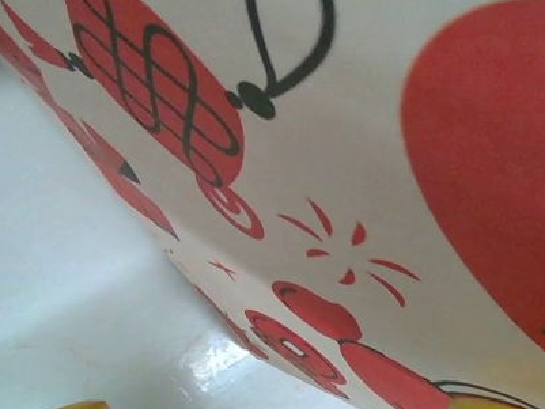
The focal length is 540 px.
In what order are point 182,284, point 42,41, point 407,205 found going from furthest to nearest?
point 182,284, point 42,41, point 407,205

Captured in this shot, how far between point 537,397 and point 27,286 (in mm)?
167

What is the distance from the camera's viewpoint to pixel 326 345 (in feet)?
0.438

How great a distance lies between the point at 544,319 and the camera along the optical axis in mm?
63

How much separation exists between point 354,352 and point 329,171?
67 millimetres

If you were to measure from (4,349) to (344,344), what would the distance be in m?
0.129

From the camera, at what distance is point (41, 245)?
18.9 centimetres

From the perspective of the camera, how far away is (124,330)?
0.205 meters

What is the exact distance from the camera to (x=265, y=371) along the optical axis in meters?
0.237

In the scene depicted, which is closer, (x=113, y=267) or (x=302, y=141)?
(x=302, y=141)

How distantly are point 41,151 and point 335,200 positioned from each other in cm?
14.5

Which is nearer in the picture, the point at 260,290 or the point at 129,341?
the point at 260,290

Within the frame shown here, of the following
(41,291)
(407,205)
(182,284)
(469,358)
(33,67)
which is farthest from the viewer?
(182,284)

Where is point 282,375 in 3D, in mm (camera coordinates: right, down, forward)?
(4, 78, 242)

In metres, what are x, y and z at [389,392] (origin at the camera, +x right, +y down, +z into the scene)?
(0.029, 0.046, 0.129)

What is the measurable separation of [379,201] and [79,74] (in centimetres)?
6.8

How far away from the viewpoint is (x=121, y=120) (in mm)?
107

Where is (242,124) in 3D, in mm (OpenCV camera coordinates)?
(-4, -11, 75)

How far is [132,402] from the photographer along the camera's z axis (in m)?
0.208

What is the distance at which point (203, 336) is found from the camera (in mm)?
221

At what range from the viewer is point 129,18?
7.2 centimetres

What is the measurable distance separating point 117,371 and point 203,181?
133 millimetres

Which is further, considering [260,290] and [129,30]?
[260,290]
